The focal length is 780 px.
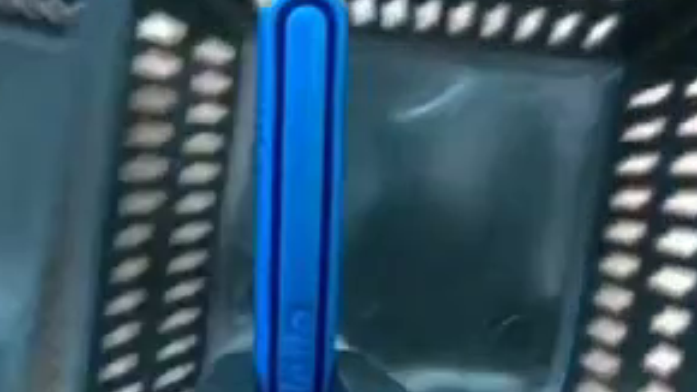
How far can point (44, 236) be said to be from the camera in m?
0.199

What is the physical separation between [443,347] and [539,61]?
67mm

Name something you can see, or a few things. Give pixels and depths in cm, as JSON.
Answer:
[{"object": "slim blue stick", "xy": [296, 196], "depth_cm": 9.2}]

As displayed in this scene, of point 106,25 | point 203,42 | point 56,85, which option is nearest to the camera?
point 106,25

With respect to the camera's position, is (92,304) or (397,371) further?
(397,371)

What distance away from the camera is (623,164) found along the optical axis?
0.573 ft

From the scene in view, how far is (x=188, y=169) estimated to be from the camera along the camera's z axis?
0.175 metres

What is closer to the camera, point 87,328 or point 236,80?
point 87,328

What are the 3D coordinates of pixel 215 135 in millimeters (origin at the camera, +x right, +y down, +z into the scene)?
(-32, -14, 183)

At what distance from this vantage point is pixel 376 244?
7.36 inches

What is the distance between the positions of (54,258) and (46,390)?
0.036m

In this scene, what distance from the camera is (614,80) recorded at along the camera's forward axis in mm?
180

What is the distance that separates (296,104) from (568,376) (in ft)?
0.382

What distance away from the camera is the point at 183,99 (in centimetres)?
16.9

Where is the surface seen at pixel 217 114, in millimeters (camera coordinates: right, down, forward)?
(-31, -19, 183)

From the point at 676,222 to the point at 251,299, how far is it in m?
0.094

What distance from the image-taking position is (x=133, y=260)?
0.157 metres

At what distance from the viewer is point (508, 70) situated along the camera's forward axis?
0.183m
